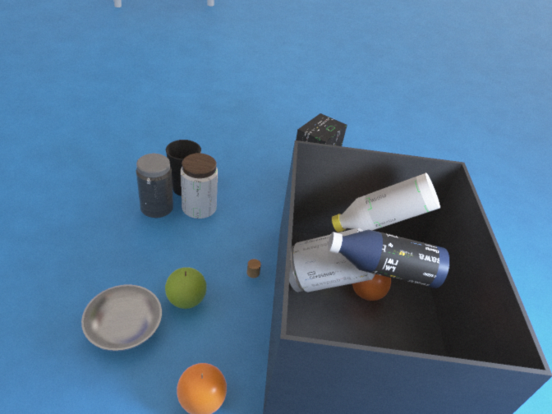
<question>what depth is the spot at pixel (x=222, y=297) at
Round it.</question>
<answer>31 inches</answer>
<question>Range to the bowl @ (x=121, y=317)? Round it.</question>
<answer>29 inches</answer>
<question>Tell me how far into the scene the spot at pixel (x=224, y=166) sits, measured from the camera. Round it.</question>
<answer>43 inches</answer>
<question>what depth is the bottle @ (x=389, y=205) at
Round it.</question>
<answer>29 inches</answer>
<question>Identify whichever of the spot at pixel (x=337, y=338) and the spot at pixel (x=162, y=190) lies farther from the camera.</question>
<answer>the spot at pixel (x=162, y=190)</answer>
